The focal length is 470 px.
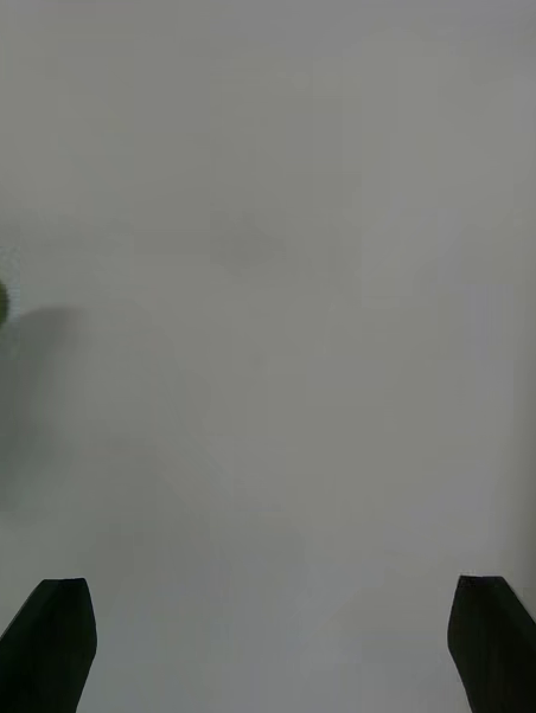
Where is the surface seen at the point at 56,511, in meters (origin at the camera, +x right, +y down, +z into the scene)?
(-0.133, 0.097, 0.287)

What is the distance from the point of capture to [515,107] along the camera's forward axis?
20.2 cm

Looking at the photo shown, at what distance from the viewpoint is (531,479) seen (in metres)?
0.207

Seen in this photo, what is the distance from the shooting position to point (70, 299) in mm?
276

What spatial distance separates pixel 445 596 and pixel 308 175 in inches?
8.40

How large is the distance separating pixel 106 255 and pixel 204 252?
62 millimetres

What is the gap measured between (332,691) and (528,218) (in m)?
0.250

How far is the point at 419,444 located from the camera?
0.724 ft

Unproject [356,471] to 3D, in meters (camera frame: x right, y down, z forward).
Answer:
(0.044, 0.057, 0.230)

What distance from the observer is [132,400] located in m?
0.266

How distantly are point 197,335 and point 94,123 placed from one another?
0.137 metres

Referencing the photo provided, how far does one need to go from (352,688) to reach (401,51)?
31.3cm

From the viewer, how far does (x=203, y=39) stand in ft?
0.796

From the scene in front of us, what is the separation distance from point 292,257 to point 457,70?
10.9 cm

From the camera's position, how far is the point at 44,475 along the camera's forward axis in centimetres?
28.8

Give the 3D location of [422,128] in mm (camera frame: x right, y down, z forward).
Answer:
(71, -104, 213)

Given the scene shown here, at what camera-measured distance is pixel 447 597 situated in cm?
22.0

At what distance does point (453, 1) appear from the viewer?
0.679 ft
